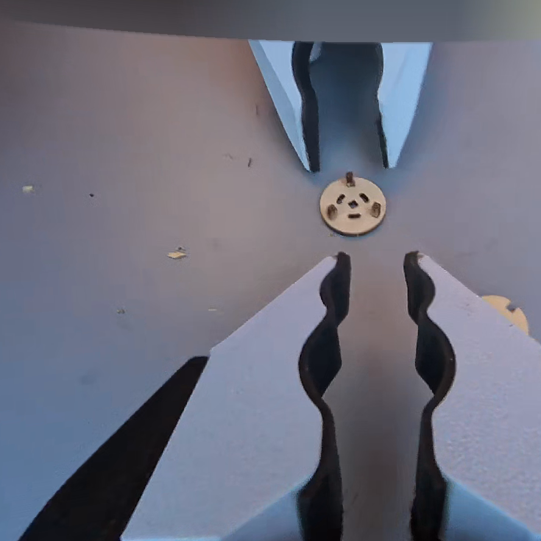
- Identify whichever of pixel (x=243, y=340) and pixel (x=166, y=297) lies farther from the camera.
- Pixel (x=166, y=297).
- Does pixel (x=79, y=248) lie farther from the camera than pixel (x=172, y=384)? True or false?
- True.
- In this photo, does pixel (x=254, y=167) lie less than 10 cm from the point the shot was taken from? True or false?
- False.
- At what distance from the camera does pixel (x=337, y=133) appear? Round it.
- 21 cm.
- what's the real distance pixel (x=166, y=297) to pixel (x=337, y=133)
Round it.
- 10 cm.
